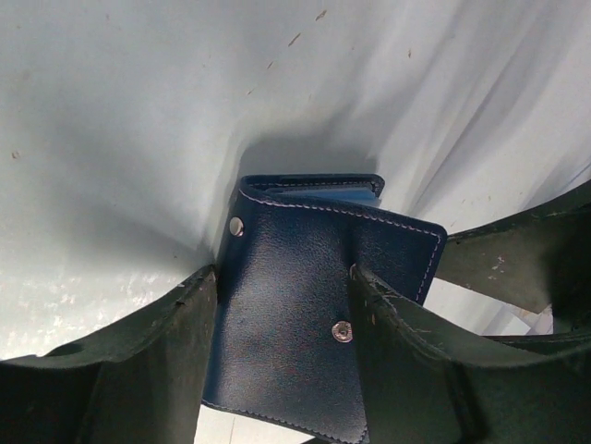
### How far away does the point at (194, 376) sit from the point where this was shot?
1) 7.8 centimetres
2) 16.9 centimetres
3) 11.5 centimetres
3

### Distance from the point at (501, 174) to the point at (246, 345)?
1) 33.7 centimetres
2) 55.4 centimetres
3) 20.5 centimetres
3

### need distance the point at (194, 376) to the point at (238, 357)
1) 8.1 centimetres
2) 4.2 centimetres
2

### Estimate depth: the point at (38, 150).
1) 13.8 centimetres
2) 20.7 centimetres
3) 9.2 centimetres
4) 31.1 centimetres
3

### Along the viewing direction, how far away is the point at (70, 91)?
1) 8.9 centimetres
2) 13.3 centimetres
1

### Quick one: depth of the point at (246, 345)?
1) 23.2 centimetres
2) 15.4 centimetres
2

